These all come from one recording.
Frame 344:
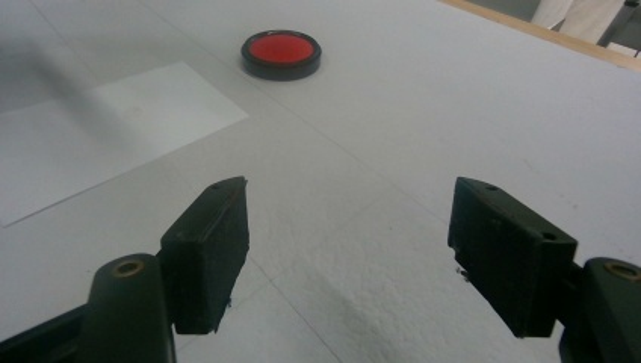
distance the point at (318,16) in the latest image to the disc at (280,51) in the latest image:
12 cm
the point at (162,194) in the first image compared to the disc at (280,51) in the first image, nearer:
the point at (162,194) in the first image
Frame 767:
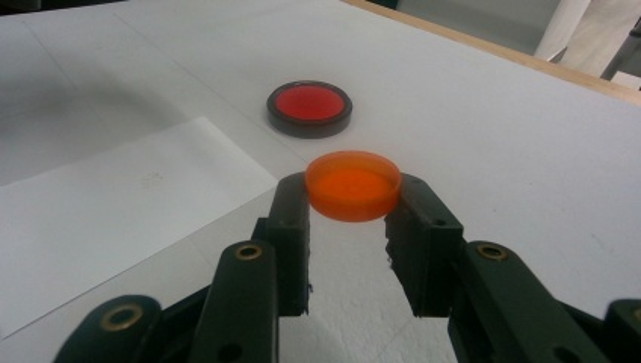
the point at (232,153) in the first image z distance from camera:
21 cm
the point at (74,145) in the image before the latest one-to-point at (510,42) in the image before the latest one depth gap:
14 cm
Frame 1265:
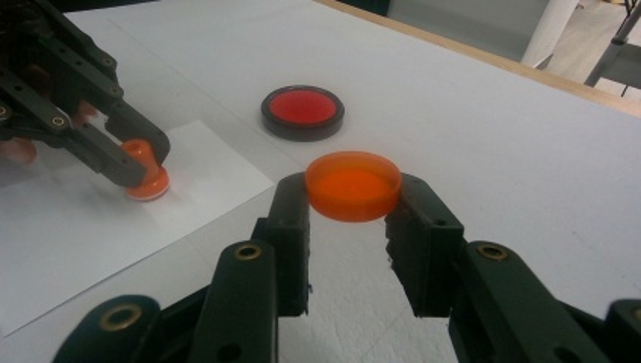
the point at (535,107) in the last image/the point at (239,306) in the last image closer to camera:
the point at (239,306) in the last image
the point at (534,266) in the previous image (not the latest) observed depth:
18 cm
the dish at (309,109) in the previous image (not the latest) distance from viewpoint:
26 cm
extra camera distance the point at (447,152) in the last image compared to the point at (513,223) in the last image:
5 cm
